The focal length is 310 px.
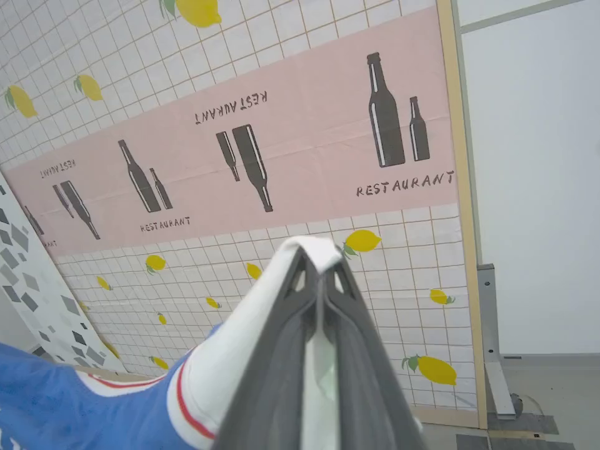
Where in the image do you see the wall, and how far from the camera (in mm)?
[584, 156], 591 mm

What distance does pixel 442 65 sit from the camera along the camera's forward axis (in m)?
0.463

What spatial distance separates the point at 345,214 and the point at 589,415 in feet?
2.475

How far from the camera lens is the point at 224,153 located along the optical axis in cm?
65.5

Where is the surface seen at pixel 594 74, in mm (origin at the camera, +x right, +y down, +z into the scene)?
(552, -283, 536)

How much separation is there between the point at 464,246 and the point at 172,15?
0.692 m

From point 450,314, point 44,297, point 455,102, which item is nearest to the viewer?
point 455,102

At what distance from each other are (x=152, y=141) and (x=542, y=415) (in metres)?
1.128

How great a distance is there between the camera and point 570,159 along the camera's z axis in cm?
60.3

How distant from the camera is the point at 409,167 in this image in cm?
54.1

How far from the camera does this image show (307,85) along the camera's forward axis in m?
0.543

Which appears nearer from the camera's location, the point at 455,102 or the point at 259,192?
the point at 455,102

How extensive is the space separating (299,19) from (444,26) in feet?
0.749

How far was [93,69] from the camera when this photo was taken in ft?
2.209

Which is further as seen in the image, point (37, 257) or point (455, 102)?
point (37, 257)

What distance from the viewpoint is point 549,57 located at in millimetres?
551

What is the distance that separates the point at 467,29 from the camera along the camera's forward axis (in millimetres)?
579

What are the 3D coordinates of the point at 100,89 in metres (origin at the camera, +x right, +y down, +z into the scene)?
(-0.447, -0.305, 0.689)
